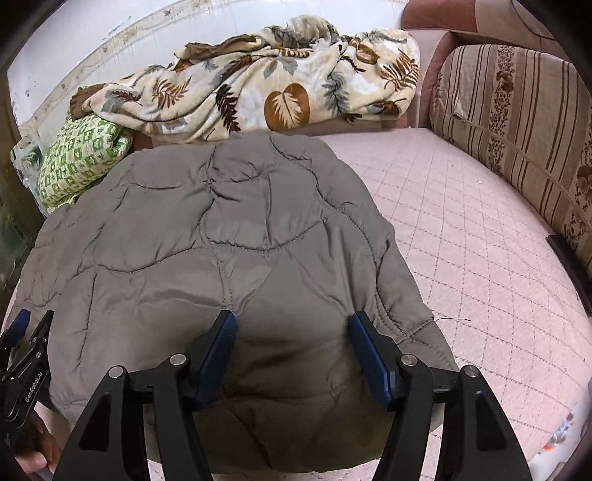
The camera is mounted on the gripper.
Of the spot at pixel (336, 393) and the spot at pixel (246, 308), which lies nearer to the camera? the spot at pixel (336, 393)
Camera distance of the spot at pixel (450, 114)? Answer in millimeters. 393 mm
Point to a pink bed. (462, 222)
